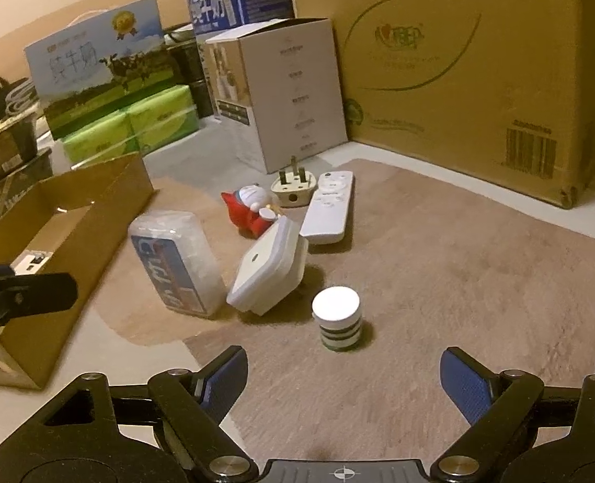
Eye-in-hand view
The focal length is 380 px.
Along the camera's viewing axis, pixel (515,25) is 10.6 inches out.
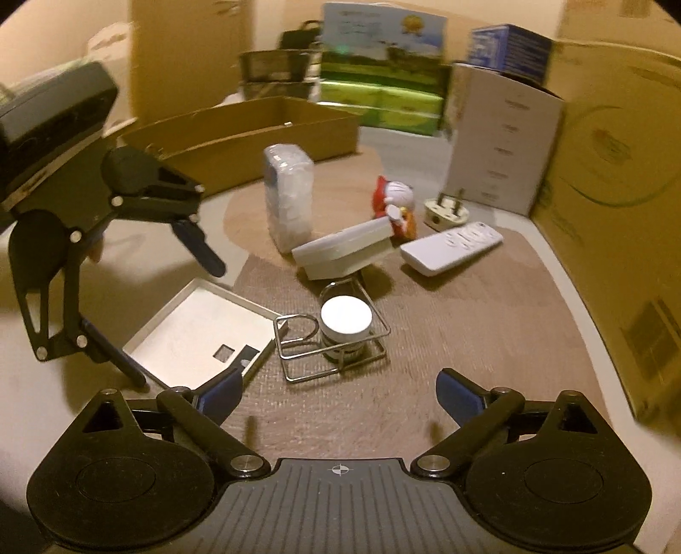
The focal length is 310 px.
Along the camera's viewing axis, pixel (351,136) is 18.0 inches out.
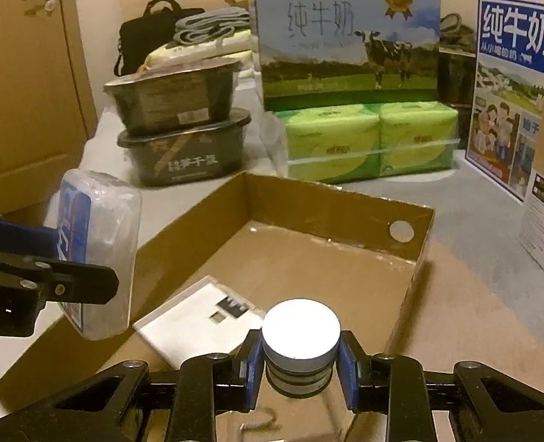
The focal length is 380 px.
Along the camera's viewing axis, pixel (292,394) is 5.1 inches out.
